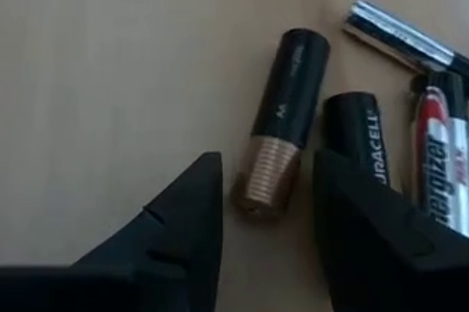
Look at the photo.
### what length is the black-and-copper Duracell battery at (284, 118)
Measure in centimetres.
5

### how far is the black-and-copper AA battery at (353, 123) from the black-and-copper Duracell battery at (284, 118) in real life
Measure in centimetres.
2

